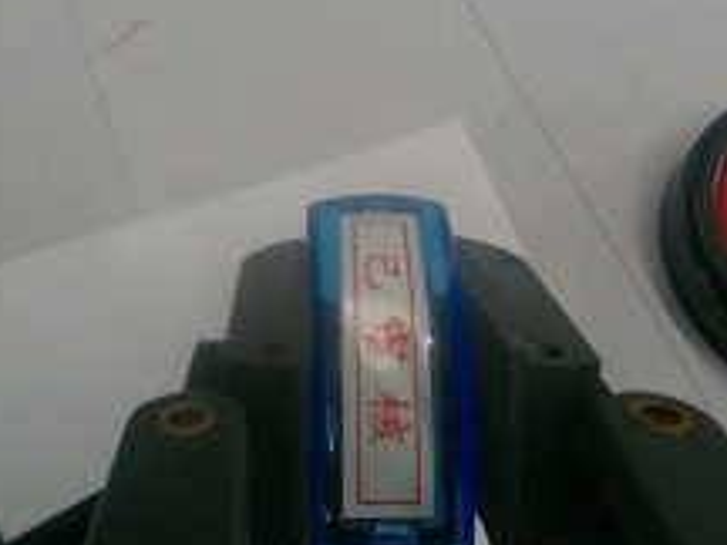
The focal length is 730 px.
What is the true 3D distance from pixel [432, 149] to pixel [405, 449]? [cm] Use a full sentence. The actual distance between pixel [432, 149] and pixel [405, 449] is close to 9.3 cm.
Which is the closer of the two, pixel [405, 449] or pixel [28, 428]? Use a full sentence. Comparing how far pixel [405, 449] and pixel [28, 428] are from the camera, the nearer is pixel [405, 449].
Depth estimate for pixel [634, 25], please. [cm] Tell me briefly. Pixel [634, 25] is at a depth of 18.1 cm.
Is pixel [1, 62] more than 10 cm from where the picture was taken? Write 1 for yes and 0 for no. 1
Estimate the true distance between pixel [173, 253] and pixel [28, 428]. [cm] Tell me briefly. The distance separating pixel [173, 253] and pixel [28, 428] is roughly 4.4 cm.
